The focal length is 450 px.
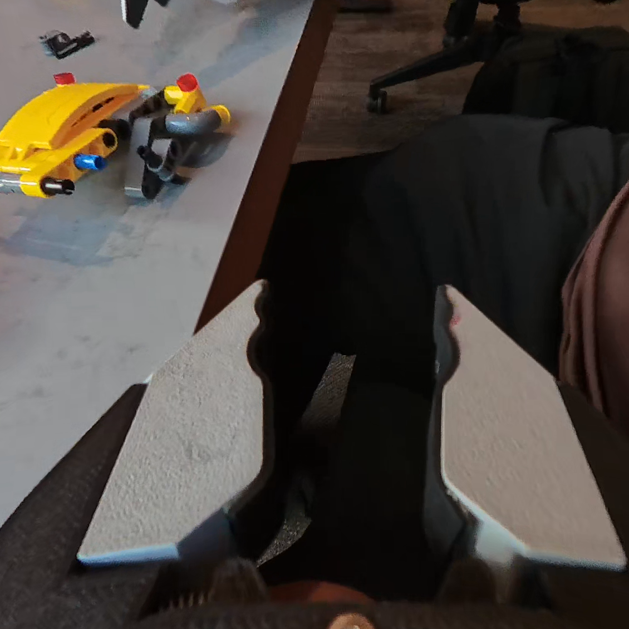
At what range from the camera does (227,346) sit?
105 mm

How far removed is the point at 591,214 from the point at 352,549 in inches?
9.11

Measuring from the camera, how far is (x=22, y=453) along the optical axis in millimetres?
137

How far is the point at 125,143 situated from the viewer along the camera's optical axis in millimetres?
206

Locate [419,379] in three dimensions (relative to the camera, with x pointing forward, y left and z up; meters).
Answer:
(0.286, -0.071, -0.043)

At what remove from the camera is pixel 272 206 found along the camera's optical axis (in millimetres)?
217

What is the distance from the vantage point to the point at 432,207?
0.297 meters

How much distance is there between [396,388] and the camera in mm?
286

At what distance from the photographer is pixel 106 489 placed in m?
0.074

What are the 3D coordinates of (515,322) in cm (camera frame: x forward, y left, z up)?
(25.3, -12.0, -0.5)

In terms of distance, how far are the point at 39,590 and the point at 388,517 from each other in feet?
0.600

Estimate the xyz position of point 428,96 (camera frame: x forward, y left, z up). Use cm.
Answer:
(131.4, -34.8, 64.1)

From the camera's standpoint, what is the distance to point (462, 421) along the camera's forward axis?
81 mm

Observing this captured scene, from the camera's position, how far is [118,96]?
19.0 centimetres
